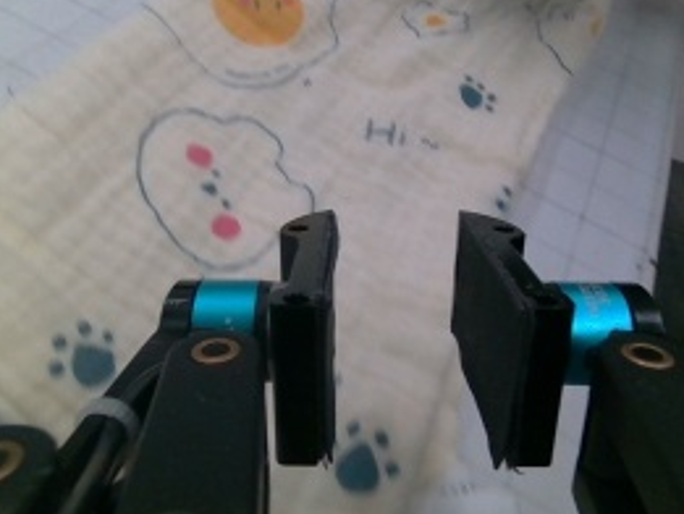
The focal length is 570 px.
Estimate the distance between the camera and the cloth at (218,116). (in inches) Answer in a sentence. Answer: The cloth at (218,116) sits 7.5 inches from the camera.
How far is the spot at (98,444) from where the picture was taken? (in inches) Answer in a sentence. Answer: Looking through the camera, the spot at (98,444) is about 2.4 inches away.
Tell me the distance between the cloth at (218,116) and the spot at (134,274). (in inches) Answer in a sentence. Answer: From the cloth at (218,116) to the spot at (134,274) it is 2.6 inches.
Estimate the distance that separates the spot at (64,260) and the spot at (98,444). (in inches) Answer in a sentence. Answer: The actual distance between the spot at (64,260) and the spot at (98,444) is close to 4.0 inches.
Camera distance of the spot at (203,258)? (in inches) Answer in a sentence. Answer: The spot at (203,258) is at a depth of 6.3 inches.
